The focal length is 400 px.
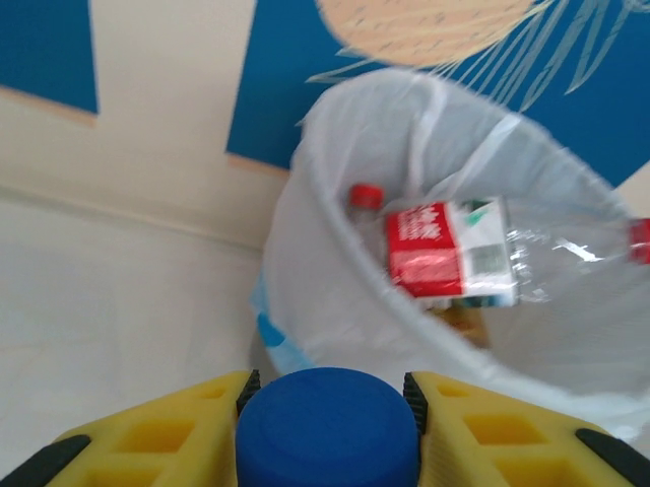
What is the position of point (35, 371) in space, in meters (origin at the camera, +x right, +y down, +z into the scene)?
(-0.255, 0.113, 0.346)

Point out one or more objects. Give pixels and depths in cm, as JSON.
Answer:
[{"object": "red-labelled bottle", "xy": [448, 250], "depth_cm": 29.0}]

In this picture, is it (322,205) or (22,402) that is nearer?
(322,205)

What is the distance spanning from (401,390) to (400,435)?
139 mm

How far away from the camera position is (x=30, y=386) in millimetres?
339

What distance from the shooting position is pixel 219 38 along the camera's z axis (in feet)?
1.08

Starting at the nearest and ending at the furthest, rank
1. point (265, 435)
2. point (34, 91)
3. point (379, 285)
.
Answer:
point (265, 435), point (379, 285), point (34, 91)

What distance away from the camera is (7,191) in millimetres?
445

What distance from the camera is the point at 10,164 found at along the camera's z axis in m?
0.43

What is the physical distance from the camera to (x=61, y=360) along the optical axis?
359 millimetres

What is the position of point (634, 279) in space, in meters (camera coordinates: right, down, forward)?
(0.214, 0.025, 0.274)

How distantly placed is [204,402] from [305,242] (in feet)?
0.47

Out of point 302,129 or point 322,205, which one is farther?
point 302,129

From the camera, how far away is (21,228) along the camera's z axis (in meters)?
0.42

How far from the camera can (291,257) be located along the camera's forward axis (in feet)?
0.76

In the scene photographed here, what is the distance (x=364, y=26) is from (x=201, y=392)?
32.0cm

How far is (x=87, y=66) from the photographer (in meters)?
0.35

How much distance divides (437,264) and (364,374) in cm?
22.3
